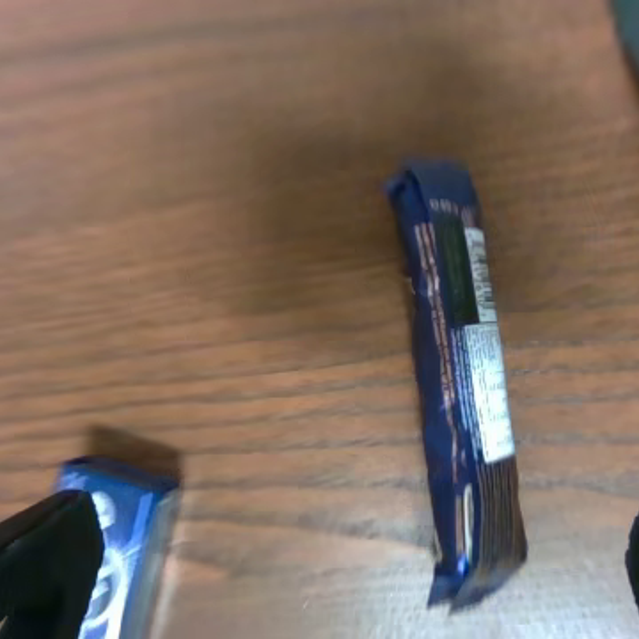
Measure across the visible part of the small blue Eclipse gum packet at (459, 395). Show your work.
Real size ~ 13.7 cm
Opposite edges: (435, 161), (480, 597)
Size in the image = sqrt((480 - 435)**2 + (597 - 161)**2) = 438 px
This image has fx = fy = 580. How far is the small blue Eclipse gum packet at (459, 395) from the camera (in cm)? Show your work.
Distance from the camera = focal length * real size / size in the image = 580 * 13.7 / 438 = 18.1 cm
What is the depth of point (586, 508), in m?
0.19
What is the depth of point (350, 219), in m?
0.21
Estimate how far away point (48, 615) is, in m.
0.08
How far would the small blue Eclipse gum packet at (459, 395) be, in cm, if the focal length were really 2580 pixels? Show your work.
Distance from the camera = focal length * real size / size in the image = 2580 * 13.7 / 438 = 80.7 cm
